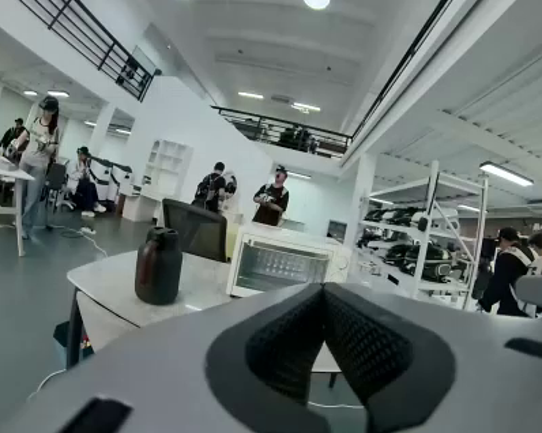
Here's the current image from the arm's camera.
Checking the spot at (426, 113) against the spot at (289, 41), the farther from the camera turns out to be the spot at (289, 41).
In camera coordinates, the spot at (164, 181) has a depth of 456 centimetres.
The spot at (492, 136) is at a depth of 155 centimetres.
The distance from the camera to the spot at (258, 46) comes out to 513 centimetres.
